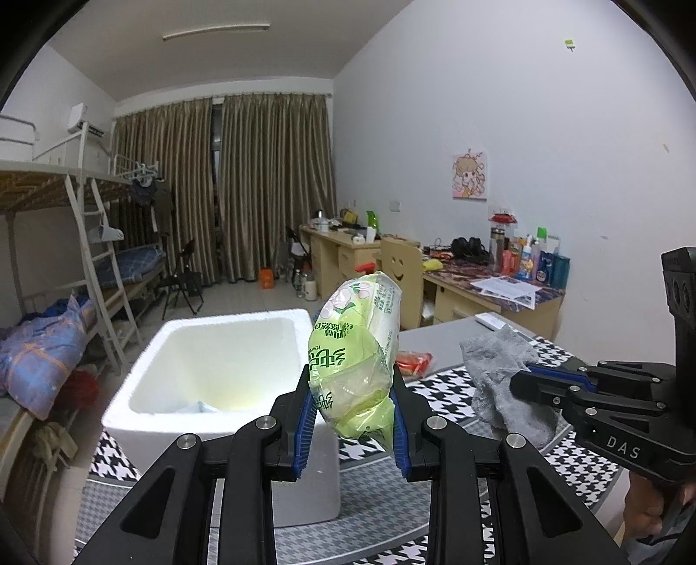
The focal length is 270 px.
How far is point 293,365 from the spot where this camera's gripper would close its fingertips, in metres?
0.183

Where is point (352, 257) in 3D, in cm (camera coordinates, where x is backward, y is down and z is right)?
(-193.1, -33.0, 1.3)

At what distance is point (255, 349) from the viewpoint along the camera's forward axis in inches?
11.32

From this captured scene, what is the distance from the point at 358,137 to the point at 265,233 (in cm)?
180.5

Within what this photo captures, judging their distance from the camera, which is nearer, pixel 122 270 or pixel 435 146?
pixel 435 146

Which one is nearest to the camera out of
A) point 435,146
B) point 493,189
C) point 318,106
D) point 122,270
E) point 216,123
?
point 493,189

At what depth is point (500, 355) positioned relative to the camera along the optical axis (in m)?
0.170

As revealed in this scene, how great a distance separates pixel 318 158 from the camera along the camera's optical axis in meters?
3.447

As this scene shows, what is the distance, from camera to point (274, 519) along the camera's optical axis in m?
0.181

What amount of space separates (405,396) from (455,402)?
33.8cm

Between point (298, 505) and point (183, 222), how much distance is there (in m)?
3.806

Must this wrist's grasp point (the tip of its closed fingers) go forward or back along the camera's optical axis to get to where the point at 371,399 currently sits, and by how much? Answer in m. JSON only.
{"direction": "back", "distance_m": 0.038}

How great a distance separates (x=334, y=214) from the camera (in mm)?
3775

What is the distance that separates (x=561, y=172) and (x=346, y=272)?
1.634 meters

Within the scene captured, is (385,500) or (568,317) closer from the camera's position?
(385,500)

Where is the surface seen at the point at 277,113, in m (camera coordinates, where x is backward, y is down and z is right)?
(-2.985, -2.661, -1.027)

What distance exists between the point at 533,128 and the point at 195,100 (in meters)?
3.952

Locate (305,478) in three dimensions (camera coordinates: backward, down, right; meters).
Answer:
(-0.162, 0.127, -0.033)

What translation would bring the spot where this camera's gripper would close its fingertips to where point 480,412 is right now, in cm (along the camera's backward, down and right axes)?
(-1.4, 3.4, 8.2)

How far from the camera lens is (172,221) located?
2.922 meters

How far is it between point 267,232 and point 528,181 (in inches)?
129.19

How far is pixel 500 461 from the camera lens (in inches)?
2.39

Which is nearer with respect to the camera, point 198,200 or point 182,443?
point 182,443

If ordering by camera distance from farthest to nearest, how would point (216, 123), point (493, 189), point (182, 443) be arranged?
point (216, 123) > point (493, 189) > point (182, 443)

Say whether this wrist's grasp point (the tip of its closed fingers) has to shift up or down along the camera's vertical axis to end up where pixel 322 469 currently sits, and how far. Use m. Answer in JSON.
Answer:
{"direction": "down", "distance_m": 0.083}

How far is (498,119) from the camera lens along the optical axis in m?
1.083

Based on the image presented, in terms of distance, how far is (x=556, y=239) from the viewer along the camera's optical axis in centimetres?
97.3
